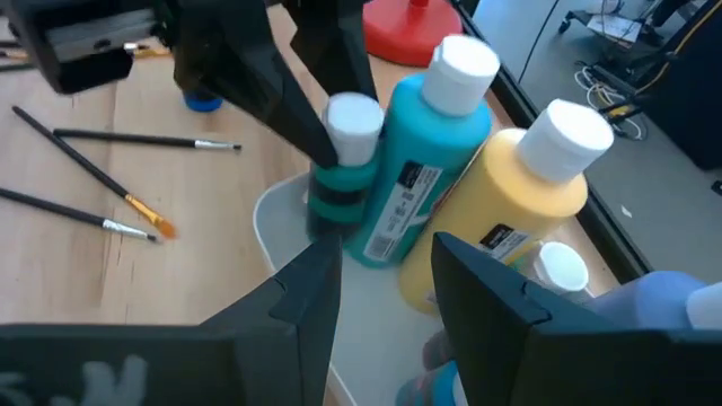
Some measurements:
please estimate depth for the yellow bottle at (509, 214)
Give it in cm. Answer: 15 cm
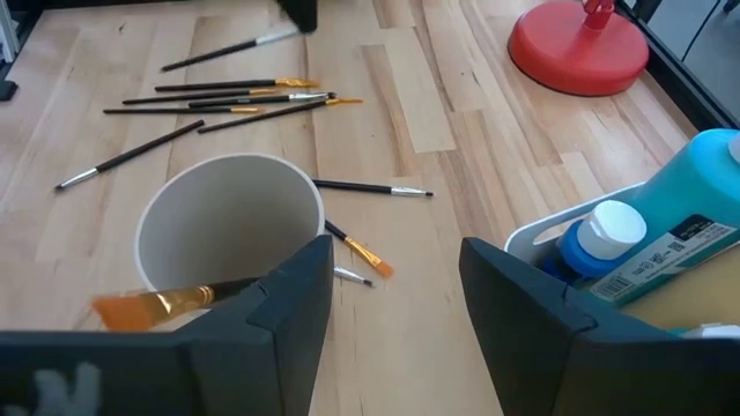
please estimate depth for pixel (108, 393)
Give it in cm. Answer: 4 cm
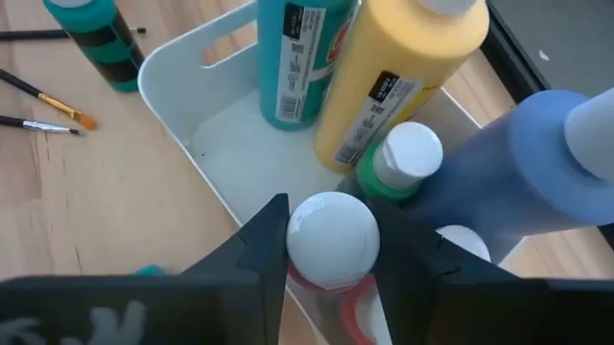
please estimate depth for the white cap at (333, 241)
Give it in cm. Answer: 8 cm
